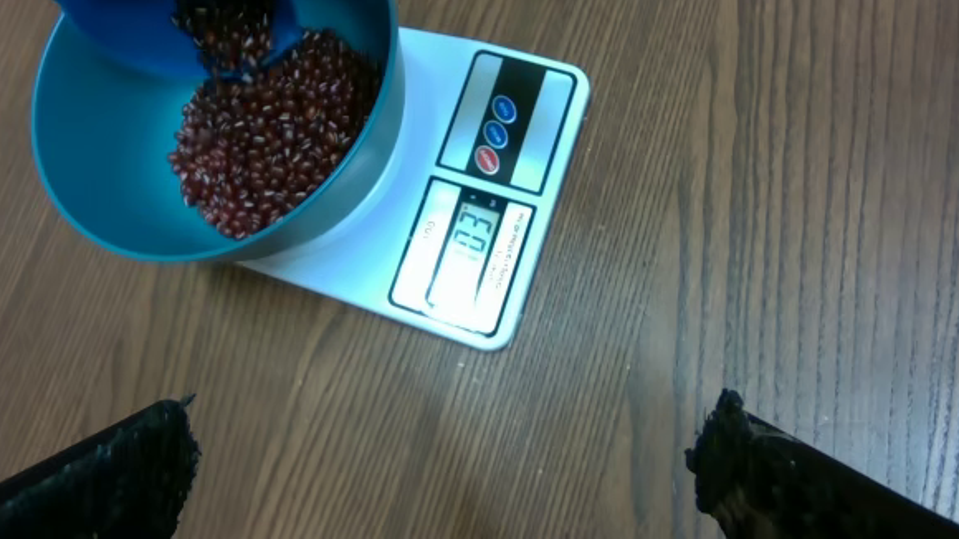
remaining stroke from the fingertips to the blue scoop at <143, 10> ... 20.5 cm.
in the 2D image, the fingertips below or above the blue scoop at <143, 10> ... Below.
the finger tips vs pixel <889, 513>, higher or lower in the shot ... Higher.
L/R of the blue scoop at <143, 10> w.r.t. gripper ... Left.
